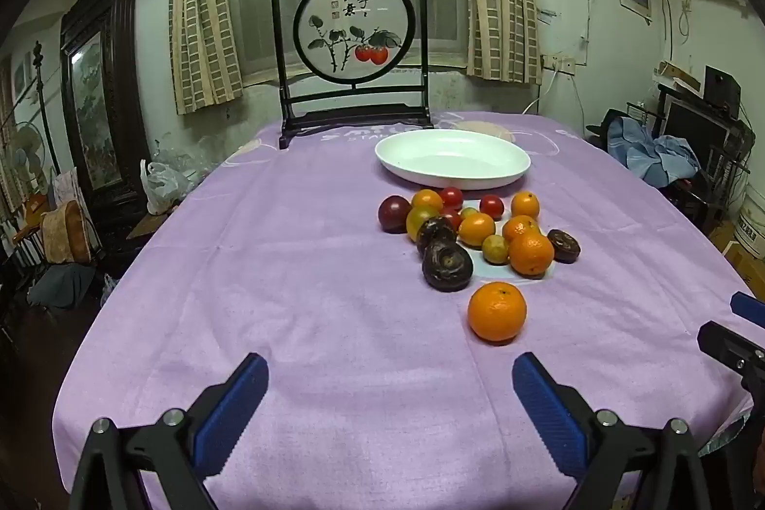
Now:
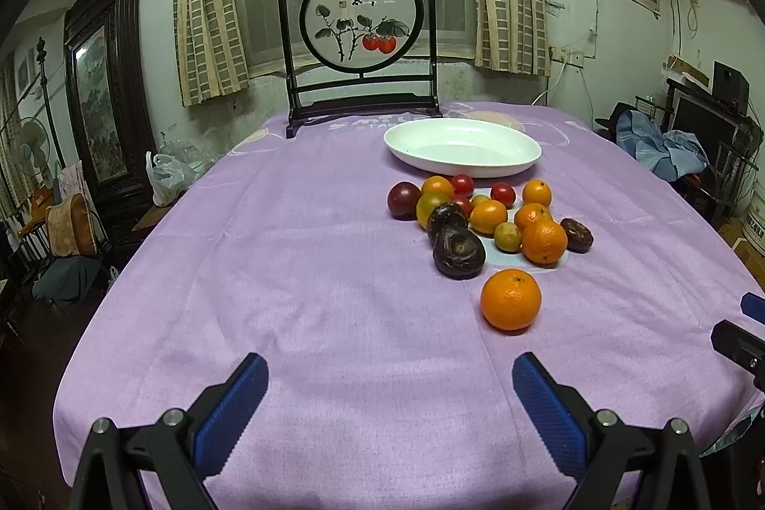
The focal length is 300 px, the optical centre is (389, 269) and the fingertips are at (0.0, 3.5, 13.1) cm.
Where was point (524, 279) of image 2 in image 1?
[509, 292]
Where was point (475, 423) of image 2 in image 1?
[461, 430]
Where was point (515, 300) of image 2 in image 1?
[501, 312]
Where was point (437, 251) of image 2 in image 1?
[426, 264]
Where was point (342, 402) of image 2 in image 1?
[333, 410]
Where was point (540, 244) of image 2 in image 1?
[527, 256]
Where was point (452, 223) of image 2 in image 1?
[440, 237]
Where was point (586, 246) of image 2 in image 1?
[573, 256]
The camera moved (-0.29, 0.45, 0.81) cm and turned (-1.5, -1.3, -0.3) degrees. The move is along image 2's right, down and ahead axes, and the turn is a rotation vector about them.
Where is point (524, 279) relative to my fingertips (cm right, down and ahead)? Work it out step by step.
Match in image 1: (509, 292)
Lens distortion: small
Corrected for the turn = (509, 292) rotated by (1.5, 1.3, 0.3) degrees = (517, 285)
Parallax in x = 517 − 524 = -7 px, too small to triangulate
Depth ≈ 19.8 cm
Right of the camera ≈ 9.6 cm
Down from the camera ≈ 0.8 cm
Offset = (right, down, depth) − fingertips = (9.6, 0.8, 19.8) − (0.0, 3.5, 13.1) = (9.6, -2.7, 6.7) cm
Is that point where the fingertips would close? no
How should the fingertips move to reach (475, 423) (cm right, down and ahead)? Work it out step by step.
Match in image 1: (461, 430)
Lens distortion: too large to triangulate
Depth ≈ 15.2 cm
Right of the camera ≈ 5.0 cm
Down from the camera ≈ 8.9 cm
Offset = (right, down, depth) − fingertips = (5.0, 8.9, 15.2) − (0.0, 3.5, 13.1) = (5.0, 5.4, 2.1) cm
Is that point where the fingertips would close? no
